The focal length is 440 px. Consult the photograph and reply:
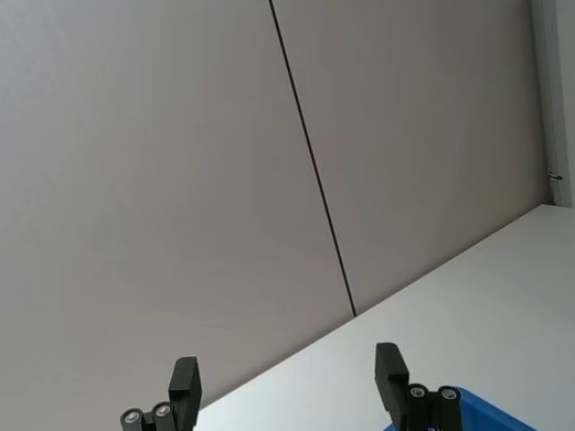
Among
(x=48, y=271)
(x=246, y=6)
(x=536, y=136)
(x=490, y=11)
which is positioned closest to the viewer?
(x=48, y=271)

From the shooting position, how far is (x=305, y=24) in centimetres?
52.0

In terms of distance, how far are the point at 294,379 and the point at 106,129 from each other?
0.353 metres

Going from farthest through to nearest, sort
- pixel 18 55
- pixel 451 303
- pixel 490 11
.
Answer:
pixel 490 11
pixel 451 303
pixel 18 55

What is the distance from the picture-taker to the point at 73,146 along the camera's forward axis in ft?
1.381

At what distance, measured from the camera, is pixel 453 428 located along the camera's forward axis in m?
0.148

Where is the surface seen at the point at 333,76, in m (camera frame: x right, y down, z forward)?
(0.058, -0.175, 0.550)

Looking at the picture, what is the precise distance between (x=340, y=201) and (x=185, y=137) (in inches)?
8.75

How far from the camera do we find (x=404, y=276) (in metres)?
0.659

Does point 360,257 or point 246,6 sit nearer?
point 246,6

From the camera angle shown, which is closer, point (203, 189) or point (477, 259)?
point (203, 189)

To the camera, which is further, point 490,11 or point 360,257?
point 490,11

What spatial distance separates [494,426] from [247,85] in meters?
0.404

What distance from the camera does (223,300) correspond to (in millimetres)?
523

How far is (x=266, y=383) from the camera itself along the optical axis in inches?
20.70

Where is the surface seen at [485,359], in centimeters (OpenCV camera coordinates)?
(21.1, 15.5, 46.9)

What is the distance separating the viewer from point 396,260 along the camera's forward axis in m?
0.646

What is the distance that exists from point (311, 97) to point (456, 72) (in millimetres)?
250

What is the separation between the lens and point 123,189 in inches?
17.70

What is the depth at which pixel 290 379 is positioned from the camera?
0.520m

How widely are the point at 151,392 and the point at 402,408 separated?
0.418m

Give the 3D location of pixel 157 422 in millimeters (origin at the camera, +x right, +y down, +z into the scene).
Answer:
(-47, 75, 154)

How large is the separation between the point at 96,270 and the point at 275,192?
8.74 inches
